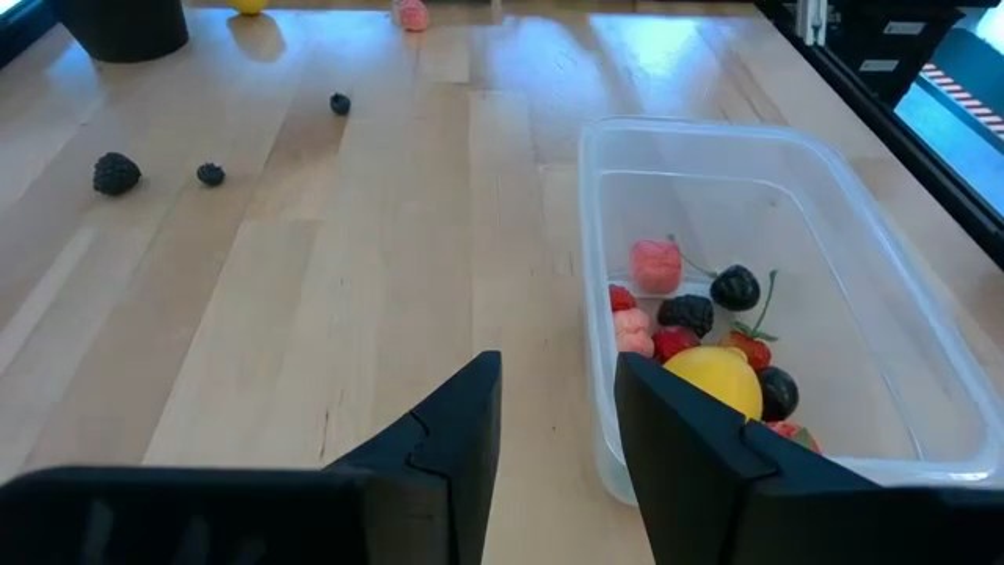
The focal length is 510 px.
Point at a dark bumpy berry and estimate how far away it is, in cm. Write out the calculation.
Pixel: (115, 174)
Edges: (98, 190), (128, 160)
Size in the image = √((128 - 98)² + (190 - 160)²) = 42 px
True size ≈ 2.7 cm
Distance from the camera = focal length × true size / size in the image = 510 × 2.7 / 42 = 32.8 cm
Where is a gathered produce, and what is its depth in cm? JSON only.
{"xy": [698, 331], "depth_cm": 27.0}
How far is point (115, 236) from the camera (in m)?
0.31
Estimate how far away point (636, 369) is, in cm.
9.4
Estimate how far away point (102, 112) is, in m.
0.40
